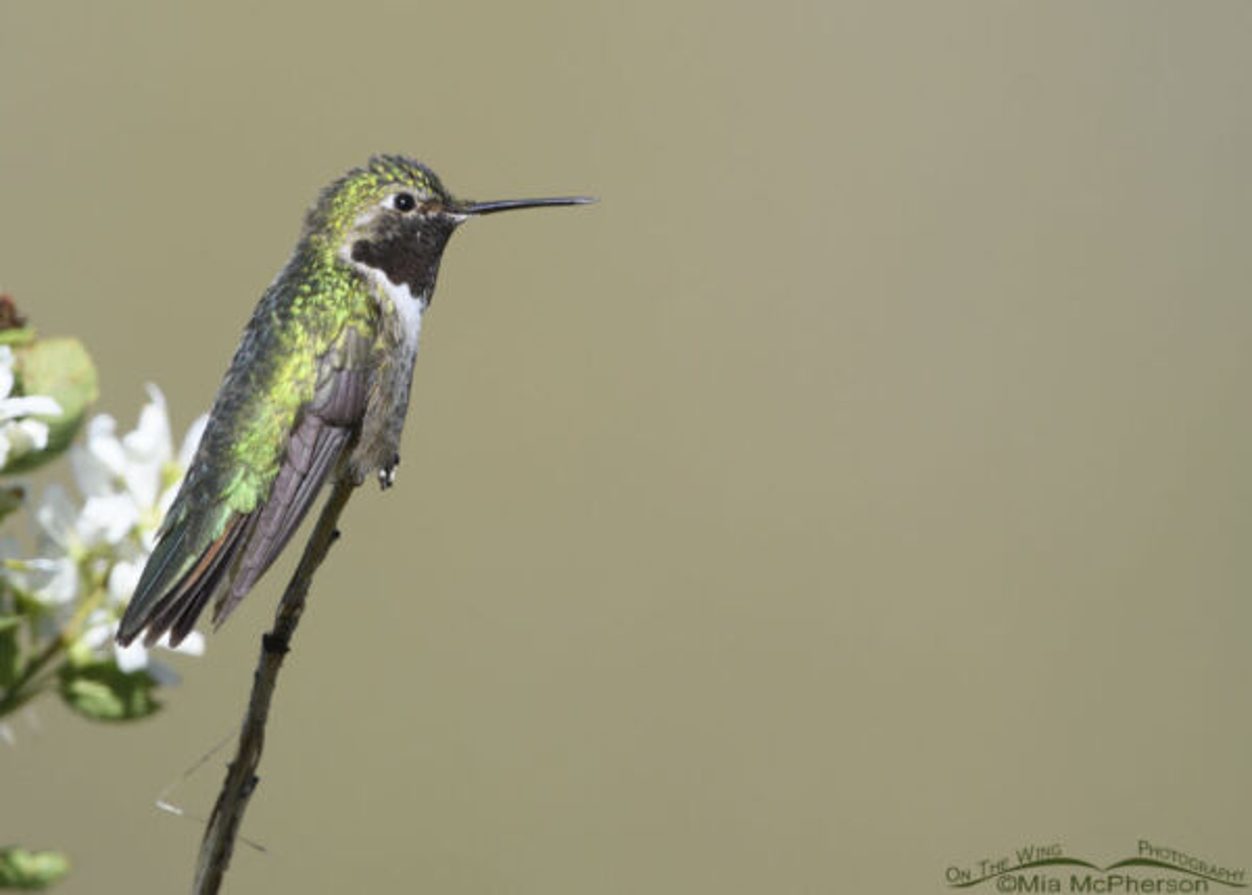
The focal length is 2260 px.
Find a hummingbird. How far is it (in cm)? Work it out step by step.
Pixel: (305, 389)
Edges: (151, 643), (435, 176)
Size in pixels = √((435 − 151)² + (643 − 176)²) = 547 px
Real size ≈ 7.3 cm
Distance from the camera = focal length × real size ÷ size in pixels = 2260 × 7.3 ÷ 547 = 30.2 cm
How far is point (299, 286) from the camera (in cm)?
31.4
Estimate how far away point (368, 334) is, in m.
0.31
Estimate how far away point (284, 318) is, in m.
0.31
